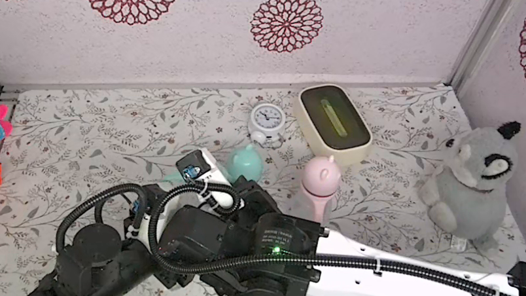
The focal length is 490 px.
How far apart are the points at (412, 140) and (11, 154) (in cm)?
92.8
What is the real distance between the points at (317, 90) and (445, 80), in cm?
39.6
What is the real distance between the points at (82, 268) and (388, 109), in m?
0.906
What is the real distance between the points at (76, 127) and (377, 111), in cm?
73.1
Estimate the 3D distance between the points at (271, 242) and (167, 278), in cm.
23.4
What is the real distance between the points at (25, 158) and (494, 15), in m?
1.100
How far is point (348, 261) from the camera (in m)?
0.459
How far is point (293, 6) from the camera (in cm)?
111.5
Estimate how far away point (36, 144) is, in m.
1.130
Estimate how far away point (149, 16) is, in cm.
112.6
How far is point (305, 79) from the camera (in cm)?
127.1
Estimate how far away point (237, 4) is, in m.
1.110
